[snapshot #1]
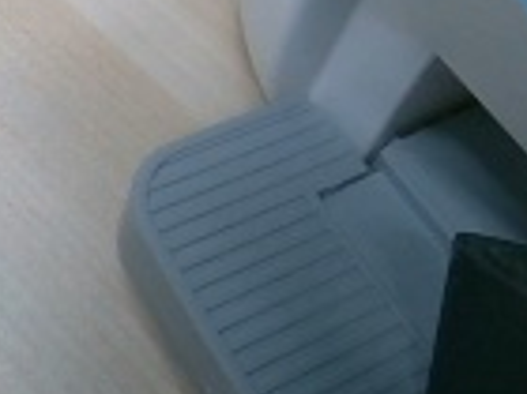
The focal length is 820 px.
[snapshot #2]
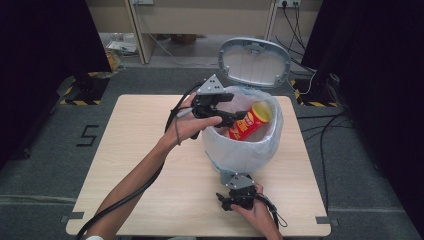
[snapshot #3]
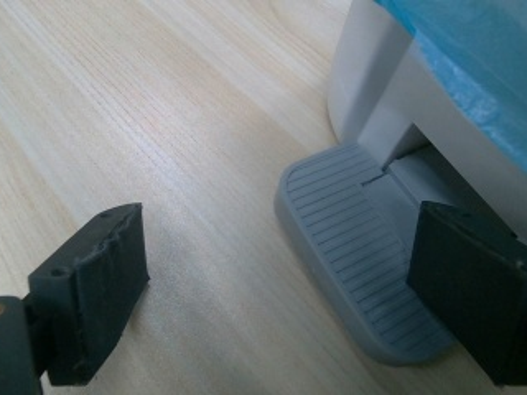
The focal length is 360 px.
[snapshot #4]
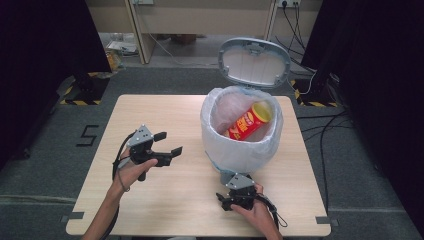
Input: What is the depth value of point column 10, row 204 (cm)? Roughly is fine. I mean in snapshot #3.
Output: Around 11 centimetres.
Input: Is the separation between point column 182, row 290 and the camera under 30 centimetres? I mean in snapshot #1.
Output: Yes.
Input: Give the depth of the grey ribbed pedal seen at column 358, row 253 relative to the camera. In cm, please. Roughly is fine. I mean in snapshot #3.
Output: Around 11 centimetres.
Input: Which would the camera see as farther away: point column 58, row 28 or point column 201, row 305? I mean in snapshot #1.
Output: Point column 58, row 28.
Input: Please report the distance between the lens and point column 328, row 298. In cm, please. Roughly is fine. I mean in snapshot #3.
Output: Around 11 centimetres.
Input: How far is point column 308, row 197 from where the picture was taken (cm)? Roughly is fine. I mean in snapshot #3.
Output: Around 12 centimetres.
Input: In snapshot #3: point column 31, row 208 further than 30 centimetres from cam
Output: No.
